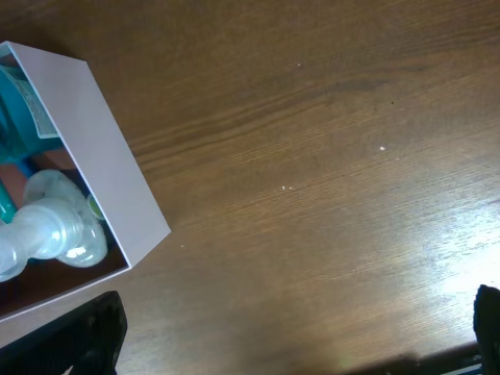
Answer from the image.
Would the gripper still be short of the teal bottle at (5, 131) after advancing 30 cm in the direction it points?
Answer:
no
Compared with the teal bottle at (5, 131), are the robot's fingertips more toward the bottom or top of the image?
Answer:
bottom
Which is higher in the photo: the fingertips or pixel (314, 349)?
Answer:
the fingertips
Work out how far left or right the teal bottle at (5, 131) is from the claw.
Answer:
192 mm to the left
